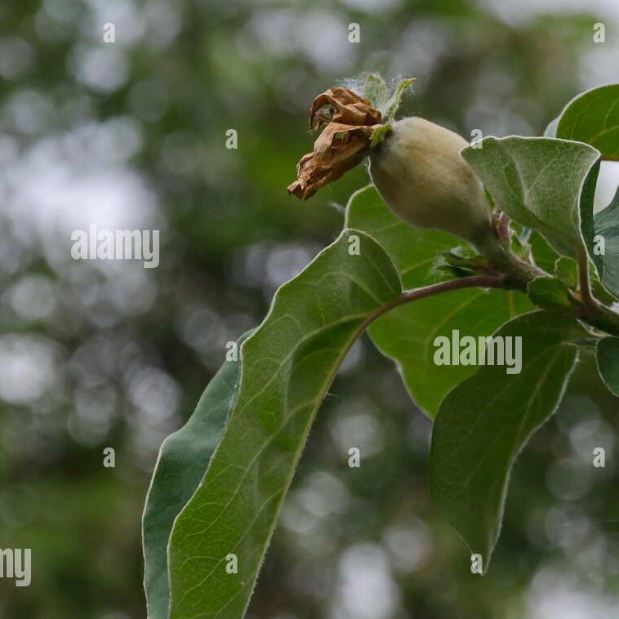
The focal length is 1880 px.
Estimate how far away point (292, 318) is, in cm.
31.7
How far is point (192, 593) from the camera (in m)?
0.311
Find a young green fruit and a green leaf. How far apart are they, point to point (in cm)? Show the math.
Young green fruit: pixel (430, 180), depth ≈ 32.7 cm
Green leaf: pixel (265, 447), depth ≈ 32.0 cm
Gap in the image plane ≈ 5.4 cm
Depth gap = 32.7 - 32.0 = 0.7 cm
Total distance = √(gap in the image plane² + depth gap²) = √(5.4² + 0.7²) = 5.4 cm
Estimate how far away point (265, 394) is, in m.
0.315
